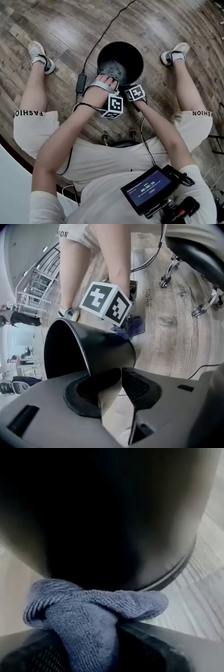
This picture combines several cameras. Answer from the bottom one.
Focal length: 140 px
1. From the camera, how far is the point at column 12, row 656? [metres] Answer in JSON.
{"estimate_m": 0.046}
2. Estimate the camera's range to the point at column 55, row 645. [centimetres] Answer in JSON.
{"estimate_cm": 7.2}
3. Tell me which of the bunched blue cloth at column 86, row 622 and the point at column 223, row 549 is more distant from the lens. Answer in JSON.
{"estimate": "point at column 223, row 549"}
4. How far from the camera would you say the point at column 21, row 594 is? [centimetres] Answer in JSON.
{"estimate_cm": 16.0}
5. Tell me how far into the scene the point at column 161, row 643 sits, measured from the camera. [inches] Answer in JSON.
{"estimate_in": 2.6}
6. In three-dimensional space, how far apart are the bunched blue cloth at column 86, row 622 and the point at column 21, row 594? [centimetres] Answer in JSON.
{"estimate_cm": 13.9}
